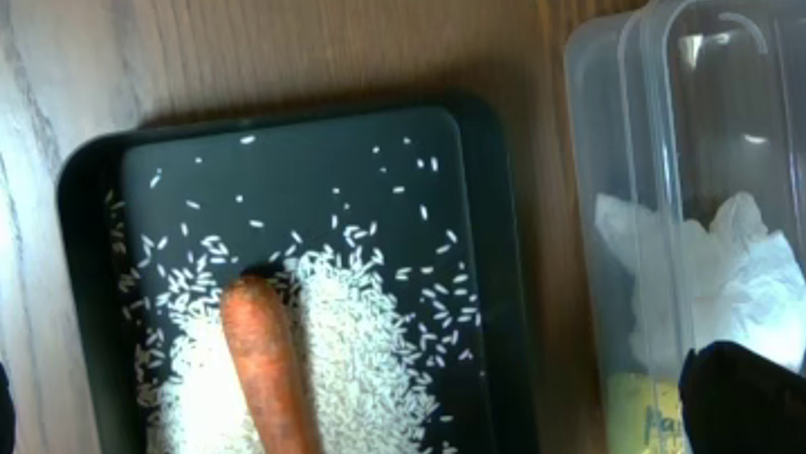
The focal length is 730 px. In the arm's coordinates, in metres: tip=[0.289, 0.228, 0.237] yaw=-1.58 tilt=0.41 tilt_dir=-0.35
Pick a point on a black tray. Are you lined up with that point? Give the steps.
Black tray: at (304, 171)
Where the gripper would land: (263, 160)
Error right in the image ≈ 0.018 m
Error up in the image ≈ -0.006 m
Image right, in the arm's axes = (cos(yaw), sin(yaw)) = (cos(-1.58), sin(-1.58)) = (-0.009, -1.000)
Image up, in the arm's axes = (-sin(yaw), cos(yaw)) = (1.000, -0.009)
Move = error right × image right + error up × image up = 0.018 × (-0.009, -1.000) + (-0.006) × (1.000, -0.009) = (-0.006, -0.018) m
Target = tip + move = (0.289, 0.228) + (-0.006, -0.018) = (0.283, 0.210) m
Length of the move = √((-0.006)² + (-0.018)²) = 0.019 m
Lined up (within 0.02 m)? 0.019 < 0.02, so yes
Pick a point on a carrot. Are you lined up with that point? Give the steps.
Carrot: at (254, 320)
Where the gripper would land: (263, 160)
Error right in the image ≈ -0.005 m
Error up in the image ≈ -0.067 m
Image right, in the arm's axes = (cos(yaw), sin(yaw)) = (cos(-1.58), sin(-1.58)) = (-0.009, -1.000)
Image up, in the arm's axes = (-sin(yaw), cos(yaw)) = (1.000, -0.009)
Move = error right × image right + error up × image up = -0.005 × (-0.009, -1.000) + (-0.067) × (1.000, -0.009) = (-0.067, 0.006) m
Target = tip + move = (0.289, 0.228) + (-0.067, 0.006) = (0.222, 0.234) m
Length of the move = √((-0.067)² + 0.006²) = 0.067 m
Lined up (within 0.02 m)? 0.067 ≥ 0.02, so no
